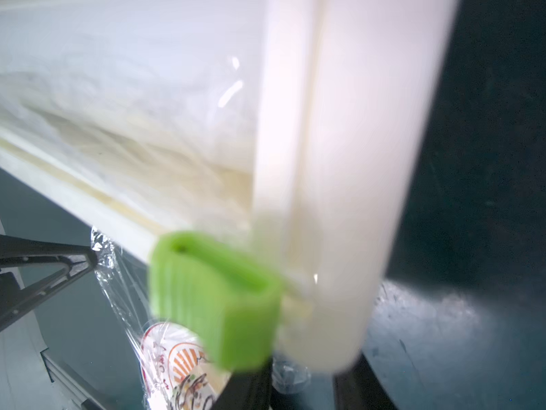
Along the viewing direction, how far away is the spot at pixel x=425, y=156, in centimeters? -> The spot at pixel x=425, y=156 sits about 8.9 centimeters away.
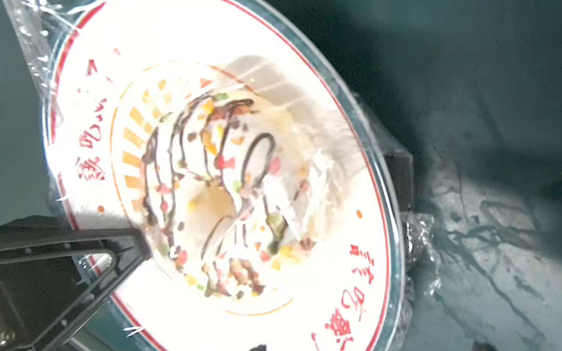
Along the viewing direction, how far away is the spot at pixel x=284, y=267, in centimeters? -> The spot at pixel x=284, y=267 sits about 15.1 centimeters away.
